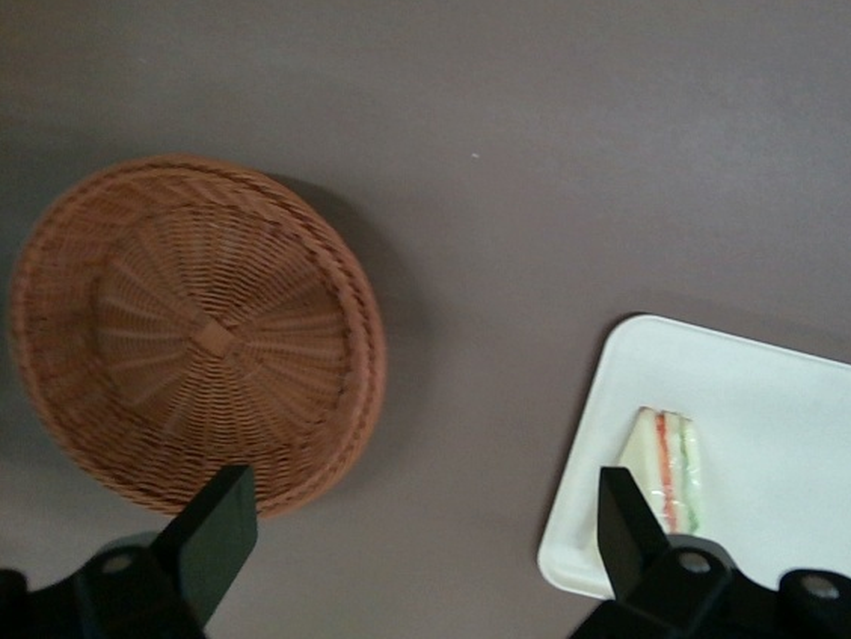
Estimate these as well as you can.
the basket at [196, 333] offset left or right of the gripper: left by 8.4 inches
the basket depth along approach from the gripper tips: 12.3 inches
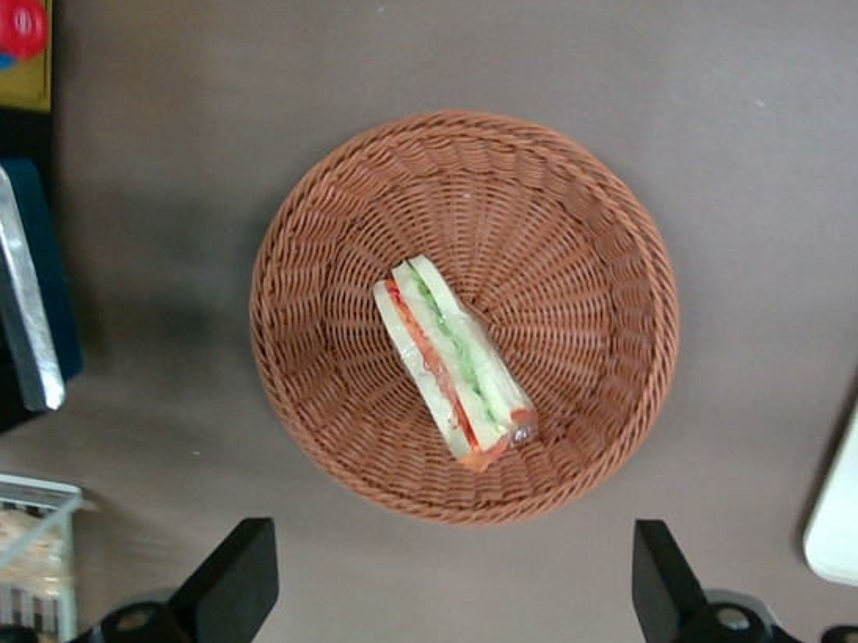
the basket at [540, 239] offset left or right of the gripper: right by 1.5 inches
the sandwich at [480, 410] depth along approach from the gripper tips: 7.9 inches
